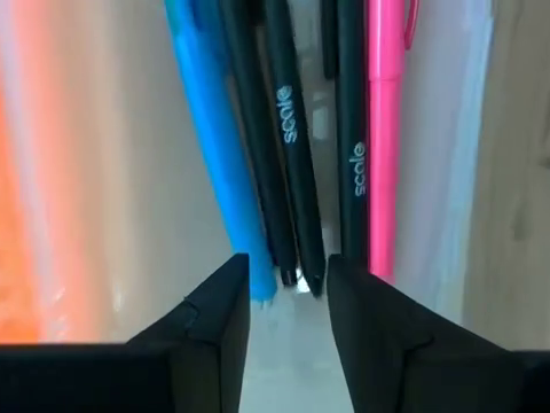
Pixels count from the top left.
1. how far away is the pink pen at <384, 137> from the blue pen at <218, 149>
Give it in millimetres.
about 56 millimetres
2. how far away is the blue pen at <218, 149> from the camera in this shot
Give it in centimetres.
about 12.5 centimetres
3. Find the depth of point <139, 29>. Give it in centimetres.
about 13.0 centimetres
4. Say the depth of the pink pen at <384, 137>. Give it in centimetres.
about 12.7 centimetres
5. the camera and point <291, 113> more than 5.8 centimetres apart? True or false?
true
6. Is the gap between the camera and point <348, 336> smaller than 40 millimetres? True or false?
false
